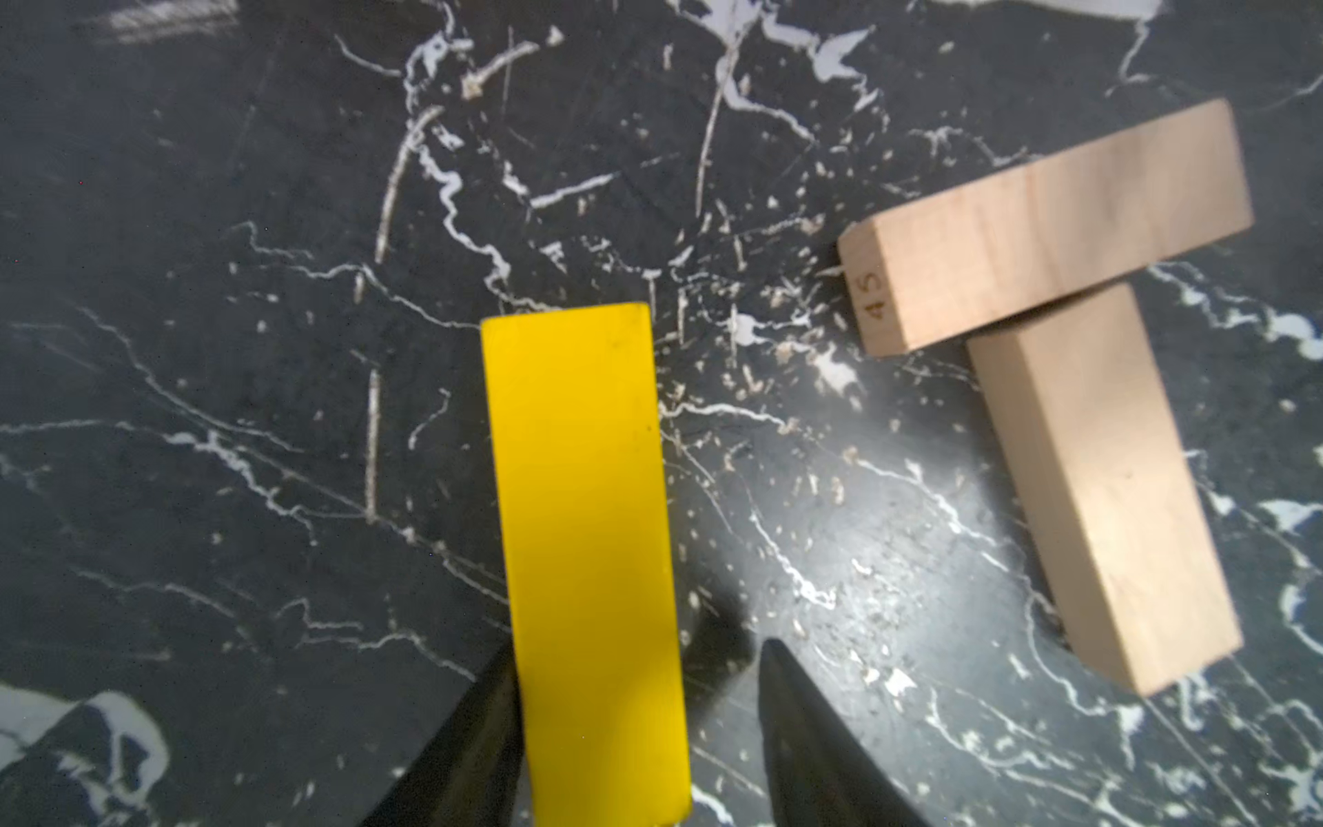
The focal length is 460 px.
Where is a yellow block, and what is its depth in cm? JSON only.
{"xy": [583, 501], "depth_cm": 7.4}
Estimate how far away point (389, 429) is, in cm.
9.2
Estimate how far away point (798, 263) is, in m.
0.098
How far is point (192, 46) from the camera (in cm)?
8.7
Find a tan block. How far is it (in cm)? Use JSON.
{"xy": [1038, 222], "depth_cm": 8.7}
